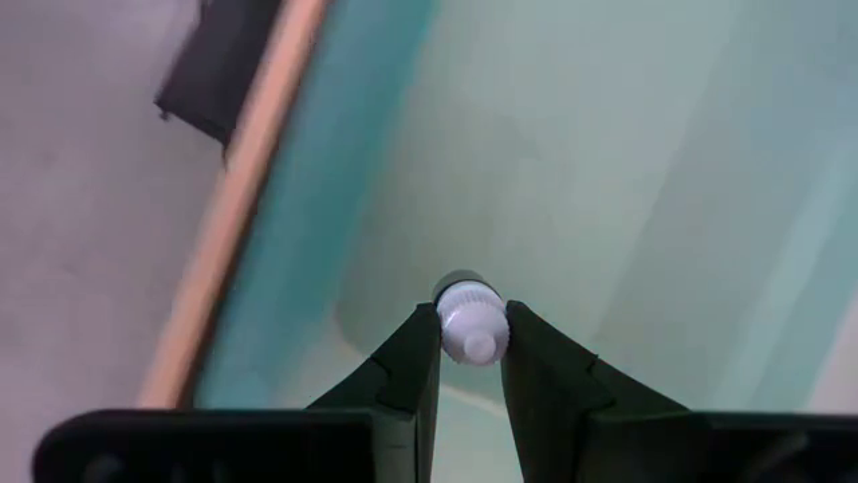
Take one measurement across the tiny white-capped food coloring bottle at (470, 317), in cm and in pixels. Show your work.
Actual size ≈ 1.5 cm
Edge pixels: (441, 324), (506, 310)
Size in the image = √((506 - 441)² + (324 - 310)²) = 66 px
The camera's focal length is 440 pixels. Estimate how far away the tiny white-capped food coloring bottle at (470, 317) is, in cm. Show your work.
Depth = focal length × actual size / size in the image = 440 × 1.5 / 66 = 10.0 cm
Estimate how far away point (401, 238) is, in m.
0.140
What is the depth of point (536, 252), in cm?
14.1
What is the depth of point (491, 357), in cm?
9.2
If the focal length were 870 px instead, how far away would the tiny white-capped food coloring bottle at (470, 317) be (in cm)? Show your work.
Depth = focal length × actual size / size in the image = 870 × 1.5 / 66 = 19.8 cm
